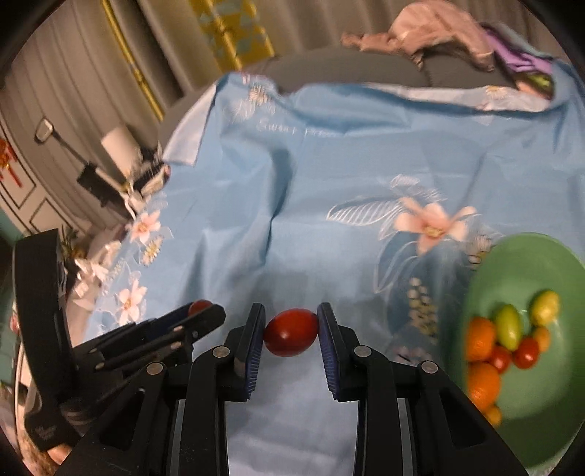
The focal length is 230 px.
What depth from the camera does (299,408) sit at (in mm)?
167

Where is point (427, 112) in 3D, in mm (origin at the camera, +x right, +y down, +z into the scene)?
(295, -301, 355)

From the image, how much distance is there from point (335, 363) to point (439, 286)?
0.499 ft

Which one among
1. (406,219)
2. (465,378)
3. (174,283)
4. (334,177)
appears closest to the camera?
(465,378)

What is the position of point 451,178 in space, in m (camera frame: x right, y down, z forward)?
(0.242, -0.110, 0.266)

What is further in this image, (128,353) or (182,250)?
(182,250)

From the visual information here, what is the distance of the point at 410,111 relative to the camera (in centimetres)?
37.1

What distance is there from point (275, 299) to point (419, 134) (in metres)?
0.418

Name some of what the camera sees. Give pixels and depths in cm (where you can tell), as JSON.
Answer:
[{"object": "green bowl", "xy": [527, 264]}, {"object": "red oval tomato", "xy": [291, 332], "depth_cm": 10.2}]

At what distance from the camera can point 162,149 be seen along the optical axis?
573 millimetres

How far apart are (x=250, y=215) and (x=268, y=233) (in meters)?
0.045

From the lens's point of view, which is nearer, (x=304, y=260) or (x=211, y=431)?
(x=211, y=431)

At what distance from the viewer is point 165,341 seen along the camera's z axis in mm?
108

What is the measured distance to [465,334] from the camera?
0.336 ft

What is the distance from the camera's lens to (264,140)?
437 millimetres

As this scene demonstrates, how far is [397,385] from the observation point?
6.3 cm

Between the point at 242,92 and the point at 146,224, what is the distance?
0.383 meters

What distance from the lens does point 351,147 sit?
0.394 m
